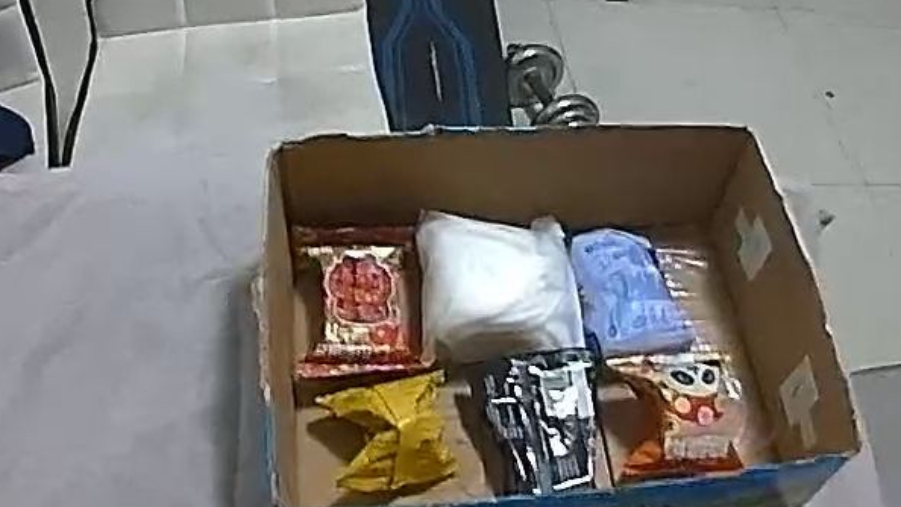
<question>Setting something down next to the red packet @ (360,301) but not between the blue packet @ (625,286) and the red packet @ (360,301), which side of the red packet @ (360,301) should it go, right or left?
(A) right (B) left</question>
<answer>B</answer>
<question>One person says the blue packet @ (625,286) is left of the red packet @ (360,301) in the camera view; another says right. Which word did the mistaken person use: left or right?
(A) left (B) right</question>
<answer>A</answer>
<question>Picture this frame reflected across its horizontal center line. On which side of the black packet @ (542,422), left or right, does the orange packet @ (686,415) land?
(A) right (B) left</question>
<answer>A</answer>
<question>If the yellow wrapper @ (390,442) and the orange packet @ (686,415) swapped places, which way would the yellow wrapper @ (390,442) have to move across the image, left or right?
(A) left (B) right</question>
<answer>B</answer>
